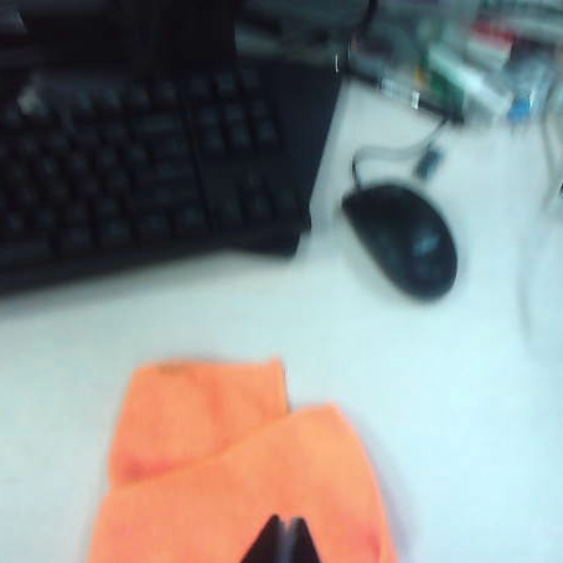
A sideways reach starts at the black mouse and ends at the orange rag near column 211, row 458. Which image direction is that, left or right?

left

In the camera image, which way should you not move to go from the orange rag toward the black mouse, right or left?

left

